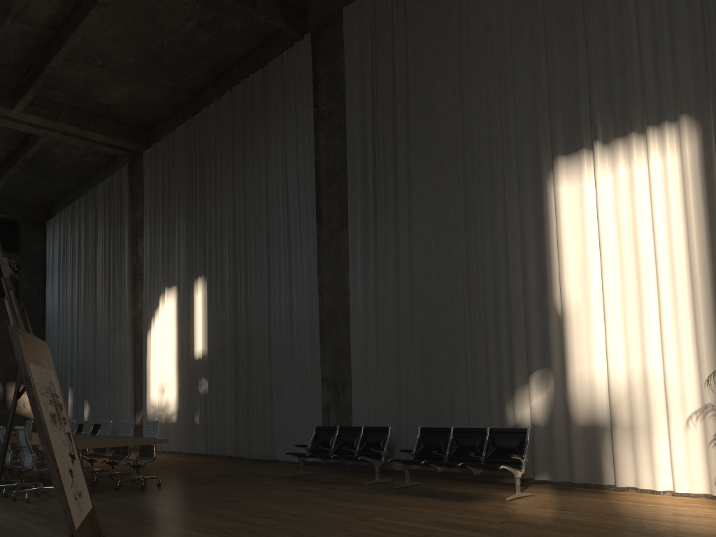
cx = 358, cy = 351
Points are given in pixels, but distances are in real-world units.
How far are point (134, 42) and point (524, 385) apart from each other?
11.6m

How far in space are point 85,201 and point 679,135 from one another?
19.3 meters

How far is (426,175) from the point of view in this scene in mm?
10015

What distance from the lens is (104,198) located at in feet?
65.4

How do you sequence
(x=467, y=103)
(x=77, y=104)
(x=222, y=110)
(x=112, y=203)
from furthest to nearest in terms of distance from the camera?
1. (x=112, y=203)
2. (x=77, y=104)
3. (x=222, y=110)
4. (x=467, y=103)

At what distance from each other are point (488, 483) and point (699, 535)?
3.76 meters

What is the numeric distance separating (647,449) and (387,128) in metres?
6.79

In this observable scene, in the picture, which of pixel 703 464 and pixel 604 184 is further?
pixel 604 184

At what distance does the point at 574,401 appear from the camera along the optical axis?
7.99 metres

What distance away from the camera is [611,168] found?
25.7 feet

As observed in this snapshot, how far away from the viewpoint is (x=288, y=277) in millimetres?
12588

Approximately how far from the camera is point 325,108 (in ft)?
40.1

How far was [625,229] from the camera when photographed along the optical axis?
7.63m

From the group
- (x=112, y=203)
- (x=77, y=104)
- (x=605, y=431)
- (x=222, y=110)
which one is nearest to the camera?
(x=605, y=431)

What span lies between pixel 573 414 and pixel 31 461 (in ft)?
24.0

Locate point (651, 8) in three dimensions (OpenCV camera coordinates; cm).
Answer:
(358, -419, 750)

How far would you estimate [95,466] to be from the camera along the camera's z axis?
1343cm

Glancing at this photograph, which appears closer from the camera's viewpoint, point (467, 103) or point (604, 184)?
point (604, 184)

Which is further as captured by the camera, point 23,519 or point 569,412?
point 569,412

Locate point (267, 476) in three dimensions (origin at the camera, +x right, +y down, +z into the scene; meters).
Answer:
(-1.54, 2.13, 10.48)

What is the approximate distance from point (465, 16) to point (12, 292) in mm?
9091

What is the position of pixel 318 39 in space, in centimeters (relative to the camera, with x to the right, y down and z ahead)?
(-80, -633, 1245)

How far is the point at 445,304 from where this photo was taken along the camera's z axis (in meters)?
9.66
